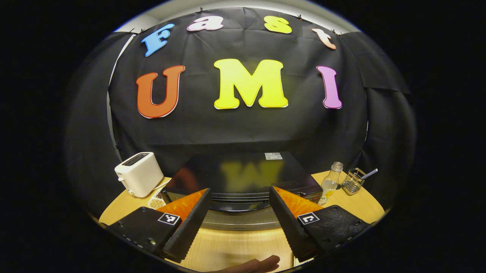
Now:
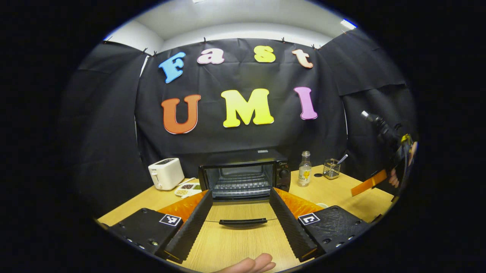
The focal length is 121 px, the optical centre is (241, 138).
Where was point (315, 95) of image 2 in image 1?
[340, 80]
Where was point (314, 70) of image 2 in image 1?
[337, 52]
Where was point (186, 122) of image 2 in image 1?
[164, 102]
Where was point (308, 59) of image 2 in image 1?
[330, 40]
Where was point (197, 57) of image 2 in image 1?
[188, 25]
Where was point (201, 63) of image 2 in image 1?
[192, 30]
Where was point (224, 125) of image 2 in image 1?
[216, 106]
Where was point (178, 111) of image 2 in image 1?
[155, 88]
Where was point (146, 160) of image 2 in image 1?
[124, 152]
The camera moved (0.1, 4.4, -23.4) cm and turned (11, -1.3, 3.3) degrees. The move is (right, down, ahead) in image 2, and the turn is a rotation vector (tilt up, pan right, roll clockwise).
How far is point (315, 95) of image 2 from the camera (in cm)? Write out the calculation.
Same point in image 1: (340, 80)
Lens distortion: too large to triangulate
Depth by eye: about 73.7 cm
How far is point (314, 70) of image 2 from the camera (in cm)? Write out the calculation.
Same point in image 1: (337, 52)
Lens distortion: too large to triangulate
Depth by eye: about 72.0 cm
